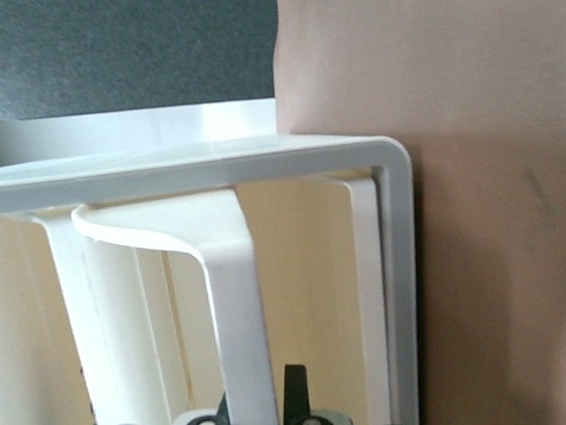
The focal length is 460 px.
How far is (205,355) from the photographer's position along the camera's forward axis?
31.3cm

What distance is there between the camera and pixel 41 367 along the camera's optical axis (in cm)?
28.8

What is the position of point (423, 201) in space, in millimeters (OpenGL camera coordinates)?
(65, 5, -211)

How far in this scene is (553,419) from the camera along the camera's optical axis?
0.134m

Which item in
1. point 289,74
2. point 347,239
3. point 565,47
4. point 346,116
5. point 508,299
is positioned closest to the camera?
point 565,47

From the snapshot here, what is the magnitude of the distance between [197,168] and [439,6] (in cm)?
11.3

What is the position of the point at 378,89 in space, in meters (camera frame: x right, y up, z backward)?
(0.052, 0.066, -0.250)

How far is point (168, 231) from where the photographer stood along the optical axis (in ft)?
0.456

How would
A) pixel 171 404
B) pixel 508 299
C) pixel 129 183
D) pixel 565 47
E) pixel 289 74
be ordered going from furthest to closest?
pixel 289 74 → pixel 171 404 → pixel 129 183 → pixel 508 299 → pixel 565 47

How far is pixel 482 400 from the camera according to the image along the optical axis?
0.577 feet

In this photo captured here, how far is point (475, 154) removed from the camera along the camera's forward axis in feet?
0.537

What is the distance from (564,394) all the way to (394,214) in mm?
103

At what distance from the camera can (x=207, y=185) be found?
7.49 inches

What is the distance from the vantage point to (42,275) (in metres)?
0.307

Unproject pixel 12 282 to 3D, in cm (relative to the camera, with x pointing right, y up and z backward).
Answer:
(-15.7, -4.1, -27.0)

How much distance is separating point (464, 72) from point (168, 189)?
121 millimetres

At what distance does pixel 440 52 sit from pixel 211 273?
0.420 ft

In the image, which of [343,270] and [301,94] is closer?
[343,270]

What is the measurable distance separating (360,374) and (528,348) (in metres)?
0.130

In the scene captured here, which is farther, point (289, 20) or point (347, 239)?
point (289, 20)

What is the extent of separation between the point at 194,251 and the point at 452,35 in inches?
4.92

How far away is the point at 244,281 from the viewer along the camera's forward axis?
11.8cm

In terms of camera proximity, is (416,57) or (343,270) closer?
(416,57)
